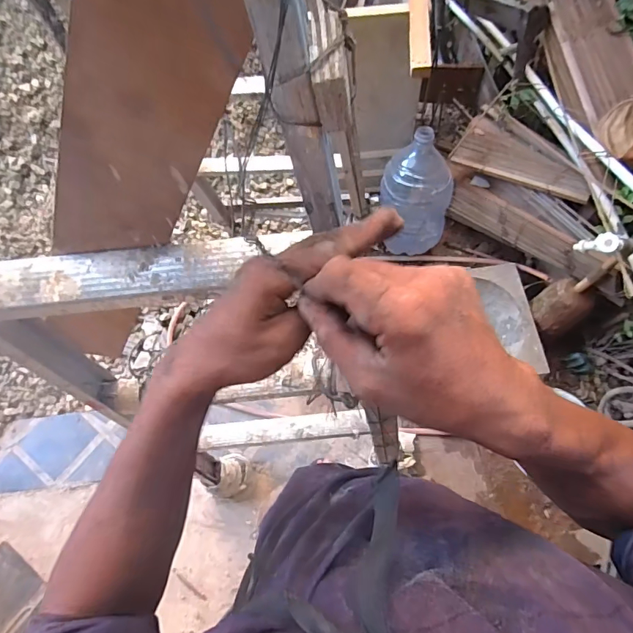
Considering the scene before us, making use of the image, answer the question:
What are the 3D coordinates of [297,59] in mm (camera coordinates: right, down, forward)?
(-9, -134, 223)

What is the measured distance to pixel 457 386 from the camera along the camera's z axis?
21.0cm

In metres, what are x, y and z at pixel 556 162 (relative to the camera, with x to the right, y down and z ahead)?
(0.756, -0.484, 1.266)

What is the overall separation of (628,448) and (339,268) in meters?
0.24

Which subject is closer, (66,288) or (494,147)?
(66,288)

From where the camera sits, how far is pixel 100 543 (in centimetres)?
31.0

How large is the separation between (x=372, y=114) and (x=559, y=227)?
0.71 m

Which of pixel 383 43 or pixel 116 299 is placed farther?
pixel 383 43

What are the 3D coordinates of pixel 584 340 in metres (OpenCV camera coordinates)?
(0.991, 0.088, 1.472)

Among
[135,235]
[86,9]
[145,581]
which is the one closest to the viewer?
[86,9]

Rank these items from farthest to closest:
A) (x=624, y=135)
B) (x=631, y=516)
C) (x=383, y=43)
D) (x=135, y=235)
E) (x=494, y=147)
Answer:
(x=494, y=147) > (x=383, y=43) > (x=624, y=135) > (x=135, y=235) > (x=631, y=516)

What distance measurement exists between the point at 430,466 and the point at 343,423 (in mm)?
608

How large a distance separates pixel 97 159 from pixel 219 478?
3.645ft

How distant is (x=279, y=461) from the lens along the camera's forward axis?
4.677 feet

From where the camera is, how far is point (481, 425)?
8.61 inches

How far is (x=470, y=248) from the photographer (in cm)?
161.9

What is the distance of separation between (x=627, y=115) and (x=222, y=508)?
166.6 centimetres

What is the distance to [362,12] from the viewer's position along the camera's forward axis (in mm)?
1115

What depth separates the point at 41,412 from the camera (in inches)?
62.29

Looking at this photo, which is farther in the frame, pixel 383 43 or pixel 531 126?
pixel 531 126

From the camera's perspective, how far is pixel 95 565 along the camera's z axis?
0.31m

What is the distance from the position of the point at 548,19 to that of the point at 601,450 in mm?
1381

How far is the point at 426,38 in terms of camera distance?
0.99 meters
